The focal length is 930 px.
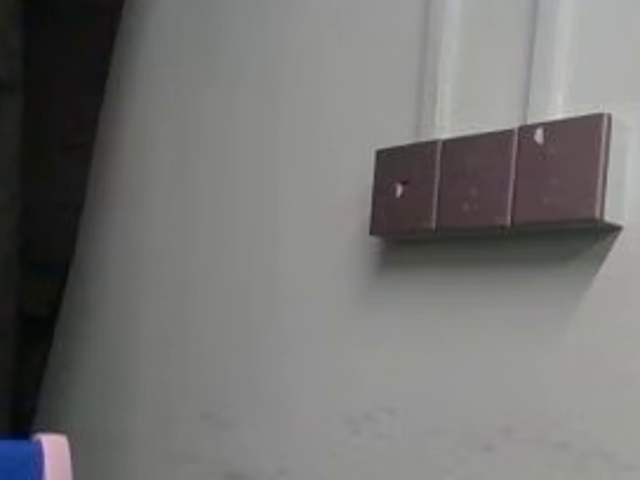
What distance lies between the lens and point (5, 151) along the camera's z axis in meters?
1.014

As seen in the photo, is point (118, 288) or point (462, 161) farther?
point (118, 288)

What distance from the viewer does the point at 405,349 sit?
36.17 inches

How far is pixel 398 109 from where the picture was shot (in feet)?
3.232

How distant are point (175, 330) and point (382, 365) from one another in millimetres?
393

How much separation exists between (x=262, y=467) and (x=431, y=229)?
1.218ft

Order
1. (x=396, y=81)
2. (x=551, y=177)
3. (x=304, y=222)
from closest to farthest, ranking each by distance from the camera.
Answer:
1. (x=551, y=177)
2. (x=396, y=81)
3. (x=304, y=222)

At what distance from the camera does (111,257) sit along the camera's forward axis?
1.392 meters

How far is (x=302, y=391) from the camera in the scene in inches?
40.45

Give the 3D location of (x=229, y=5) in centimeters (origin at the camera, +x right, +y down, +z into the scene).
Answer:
(-11.6, -29.8, 125.6)

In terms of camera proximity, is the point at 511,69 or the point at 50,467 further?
the point at 511,69

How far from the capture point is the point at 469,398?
0.848 m

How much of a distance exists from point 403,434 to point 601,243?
0.273 meters

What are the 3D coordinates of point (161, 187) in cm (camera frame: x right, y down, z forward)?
(-21.9, -7.0, 131.5)

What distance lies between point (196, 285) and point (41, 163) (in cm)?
27.0

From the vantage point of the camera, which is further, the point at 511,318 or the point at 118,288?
the point at 118,288

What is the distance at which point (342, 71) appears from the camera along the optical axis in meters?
1.061

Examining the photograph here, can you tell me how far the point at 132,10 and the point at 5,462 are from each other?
942 millimetres

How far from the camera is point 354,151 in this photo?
1026 millimetres

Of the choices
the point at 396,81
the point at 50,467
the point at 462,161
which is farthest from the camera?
the point at 396,81

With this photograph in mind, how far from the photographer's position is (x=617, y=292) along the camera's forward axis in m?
0.754

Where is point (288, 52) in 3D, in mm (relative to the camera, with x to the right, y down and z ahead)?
(-37, -217, 1142)

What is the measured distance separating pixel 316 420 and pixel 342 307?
0.418ft
